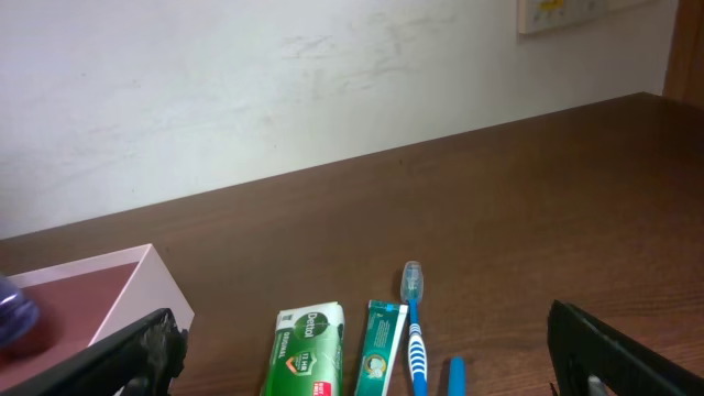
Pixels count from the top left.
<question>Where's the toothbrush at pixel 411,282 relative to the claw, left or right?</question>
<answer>right</answer>
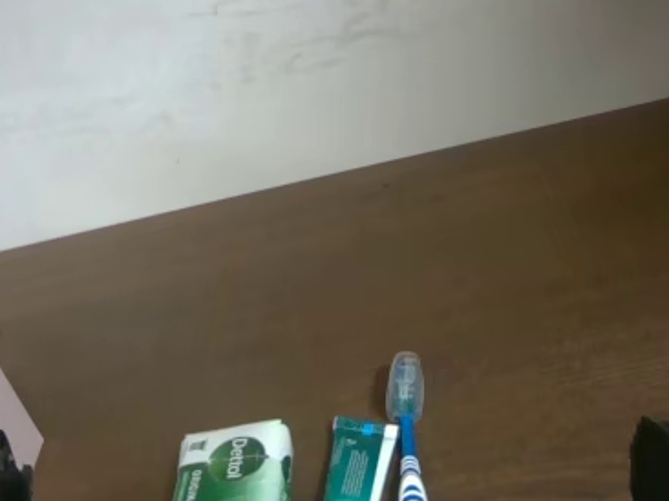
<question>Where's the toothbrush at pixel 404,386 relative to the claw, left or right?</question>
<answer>right</answer>
